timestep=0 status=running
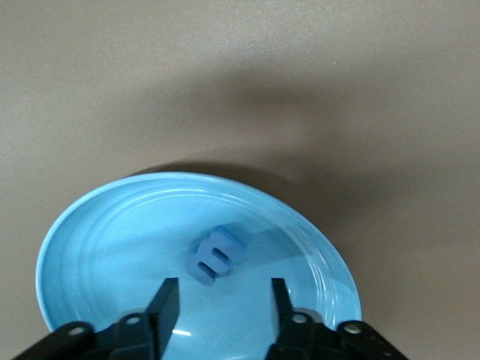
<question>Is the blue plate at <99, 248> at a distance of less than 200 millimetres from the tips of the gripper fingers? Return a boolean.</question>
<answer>true</answer>
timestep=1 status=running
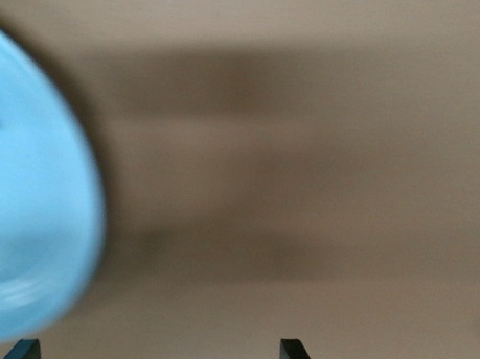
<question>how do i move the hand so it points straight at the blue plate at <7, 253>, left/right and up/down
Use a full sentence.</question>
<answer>Relative to where the gripper currently aims, the blue plate at <7, 253> lies 93 millimetres left and 23 millimetres up.</answer>
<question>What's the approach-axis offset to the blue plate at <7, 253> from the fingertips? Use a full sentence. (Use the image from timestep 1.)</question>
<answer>Along where the gripper points, the separation between its tips and the blue plate at <7, 253> is 70 millimetres.</answer>
